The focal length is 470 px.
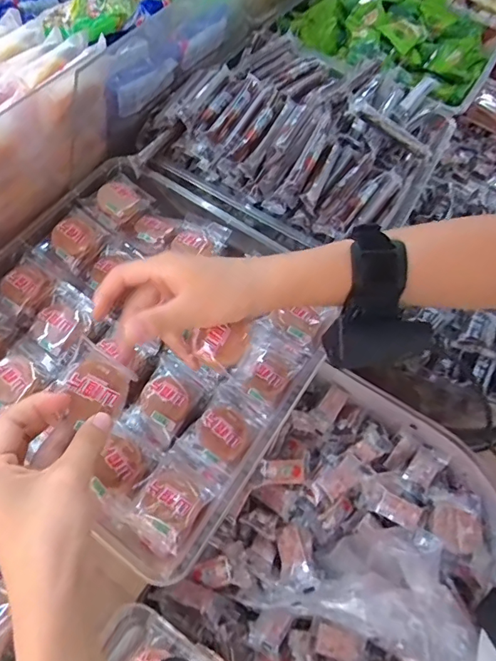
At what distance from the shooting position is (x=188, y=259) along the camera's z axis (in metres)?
0.316

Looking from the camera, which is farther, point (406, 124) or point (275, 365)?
point (406, 124)

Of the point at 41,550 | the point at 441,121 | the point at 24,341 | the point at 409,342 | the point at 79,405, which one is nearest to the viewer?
the point at 41,550

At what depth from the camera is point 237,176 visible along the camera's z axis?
18.93 inches

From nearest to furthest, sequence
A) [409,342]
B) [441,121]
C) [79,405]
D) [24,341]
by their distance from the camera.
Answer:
[79,405]
[409,342]
[24,341]
[441,121]

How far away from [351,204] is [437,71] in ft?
1.181

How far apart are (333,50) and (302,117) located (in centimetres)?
23.9

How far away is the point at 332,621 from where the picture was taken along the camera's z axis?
1.430 feet

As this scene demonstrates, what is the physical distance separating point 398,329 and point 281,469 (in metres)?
0.205

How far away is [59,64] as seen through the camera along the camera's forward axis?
36.7 cm

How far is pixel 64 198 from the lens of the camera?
45.5 centimetres

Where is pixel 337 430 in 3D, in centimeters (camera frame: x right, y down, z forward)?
(9.2, 10.5, 53.0)

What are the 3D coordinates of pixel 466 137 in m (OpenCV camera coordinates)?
(0.353, -0.322, 0.799)

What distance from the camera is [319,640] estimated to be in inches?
16.99

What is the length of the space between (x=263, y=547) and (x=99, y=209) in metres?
0.371

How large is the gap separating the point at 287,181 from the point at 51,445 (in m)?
0.342

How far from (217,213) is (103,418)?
260mm

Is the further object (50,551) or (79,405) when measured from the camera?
(79,405)

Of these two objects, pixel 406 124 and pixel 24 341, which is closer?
pixel 24 341

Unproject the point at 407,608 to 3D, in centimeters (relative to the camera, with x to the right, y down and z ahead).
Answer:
(13.3, 23.9, 44.5)

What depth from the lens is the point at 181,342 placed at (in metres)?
0.335

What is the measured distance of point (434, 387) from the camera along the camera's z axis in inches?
22.85

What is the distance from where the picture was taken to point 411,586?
45.6cm
